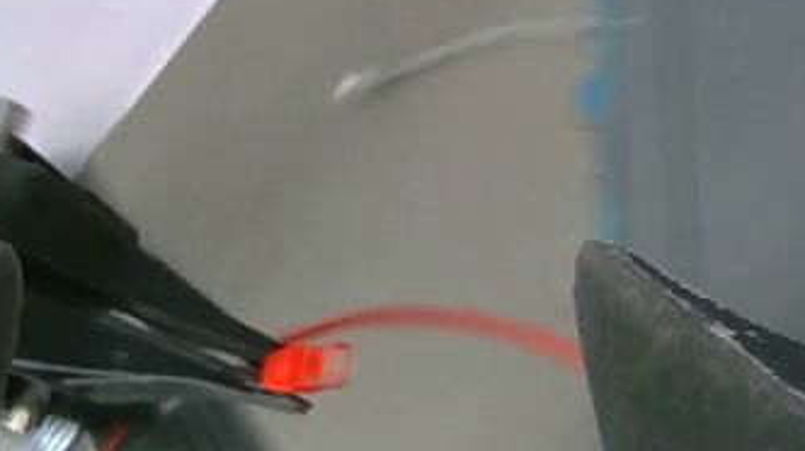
> What's the approach-axis offset to the red plug from the fingertips? In cm, please.
5.3
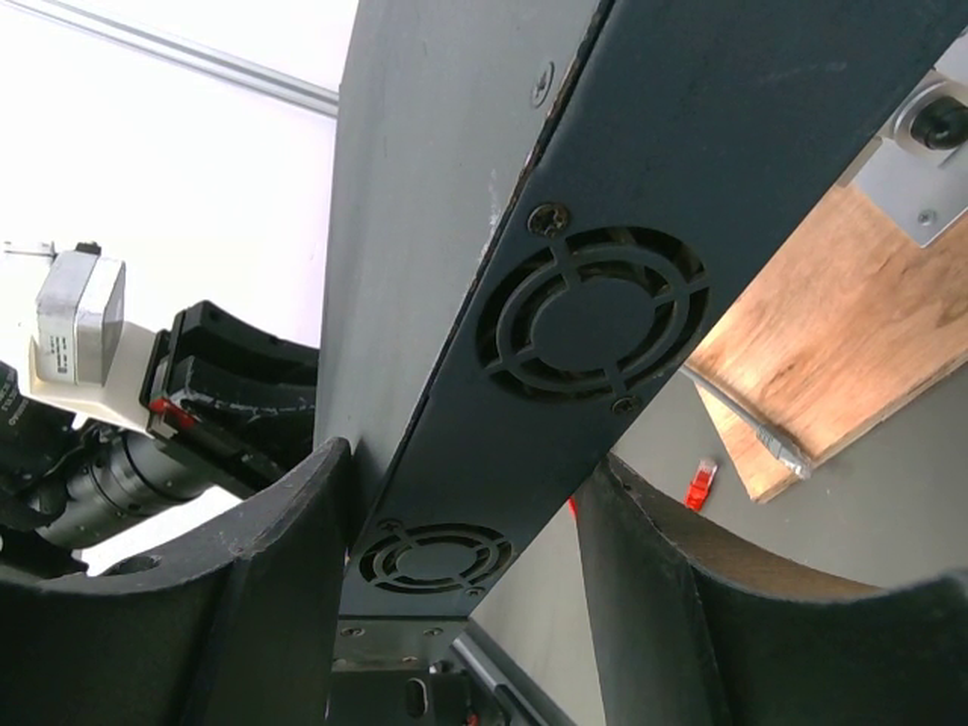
> What's the approach-axis offset to the wooden block from the fingertips? In cm, please.
16.7
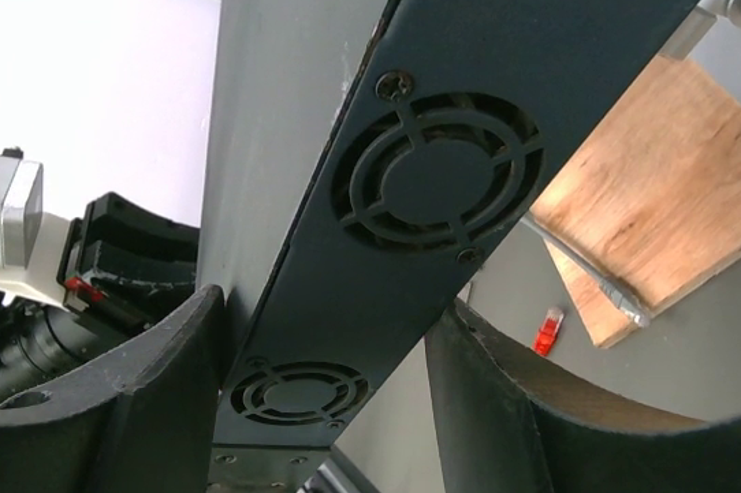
> What's the approach-axis offset to the wooden block near column 666, row 195 from the fingertips? In cm, please.
16.3
